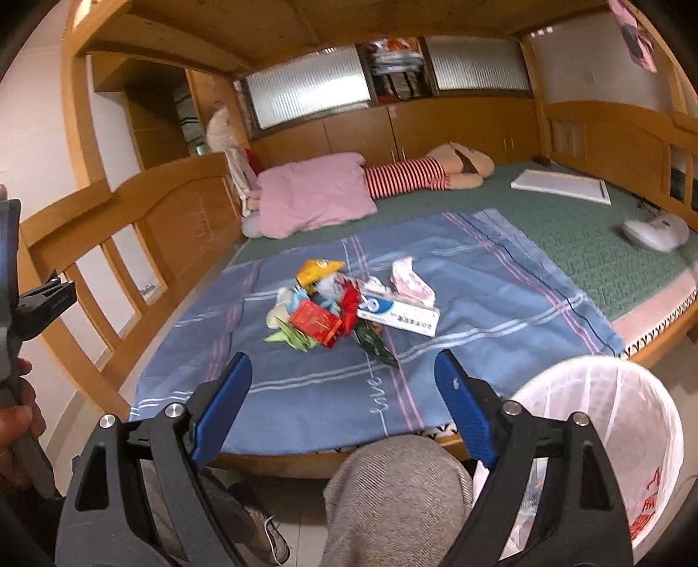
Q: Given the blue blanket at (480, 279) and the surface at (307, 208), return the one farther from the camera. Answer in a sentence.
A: Between the blue blanket at (480, 279) and the surface at (307, 208), the greater distance from the camera belongs to the surface at (307, 208).
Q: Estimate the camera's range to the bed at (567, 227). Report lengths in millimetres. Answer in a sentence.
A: The distance between the lens and the bed at (567, 227) is 598 millimeters.
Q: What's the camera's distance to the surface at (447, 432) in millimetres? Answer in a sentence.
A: The camera is separated from the surface at (447, 432) by 301 millimeters.
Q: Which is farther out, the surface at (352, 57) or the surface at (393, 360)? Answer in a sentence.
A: Given the surface at (352, 57) and the surface at (393, 360), the farther one from the lens is the surface at (352, 57).
